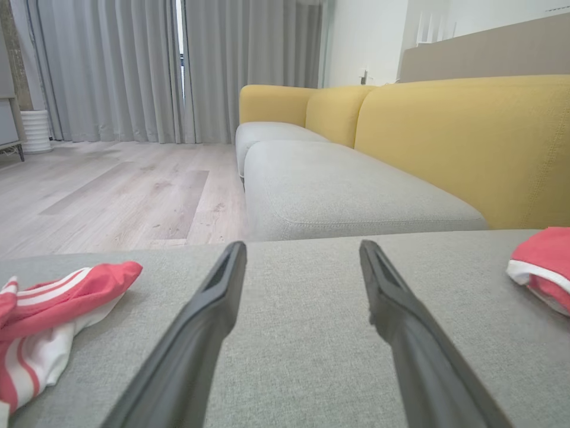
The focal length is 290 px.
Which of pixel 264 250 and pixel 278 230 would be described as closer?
pixel 264 250

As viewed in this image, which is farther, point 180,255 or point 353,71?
point 353,71

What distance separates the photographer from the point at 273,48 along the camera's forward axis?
3.261m

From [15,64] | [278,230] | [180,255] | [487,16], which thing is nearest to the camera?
[180,255]

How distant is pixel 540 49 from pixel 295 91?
1.985 m

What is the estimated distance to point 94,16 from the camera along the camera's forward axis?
9.572 feet

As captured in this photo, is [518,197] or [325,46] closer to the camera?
[518,197]

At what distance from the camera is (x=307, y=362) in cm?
21.4

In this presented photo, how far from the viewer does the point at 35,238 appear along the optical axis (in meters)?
1.172

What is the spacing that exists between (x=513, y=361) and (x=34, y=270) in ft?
1.628

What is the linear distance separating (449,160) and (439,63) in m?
0.804

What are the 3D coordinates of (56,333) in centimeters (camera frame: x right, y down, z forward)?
(-17.5, 9.1, 22.2)

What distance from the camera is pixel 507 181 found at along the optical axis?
0.689m

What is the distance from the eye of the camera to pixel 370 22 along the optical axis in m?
2.092

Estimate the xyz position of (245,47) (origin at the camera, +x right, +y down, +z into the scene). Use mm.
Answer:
(-421, -1792, 3220)

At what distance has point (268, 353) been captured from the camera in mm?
221

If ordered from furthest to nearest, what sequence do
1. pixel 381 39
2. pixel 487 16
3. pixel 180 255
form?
pixel 381 39, pixel 487 16, pixel 180 255

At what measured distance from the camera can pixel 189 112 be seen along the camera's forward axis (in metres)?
3.356

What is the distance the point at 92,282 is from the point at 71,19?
3767 mm

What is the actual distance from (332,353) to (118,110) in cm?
370.5

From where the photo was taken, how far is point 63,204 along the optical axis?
151.6cm

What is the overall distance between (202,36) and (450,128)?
3.070 m

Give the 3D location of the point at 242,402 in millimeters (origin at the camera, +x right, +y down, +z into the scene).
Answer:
(-28, 124, 185)
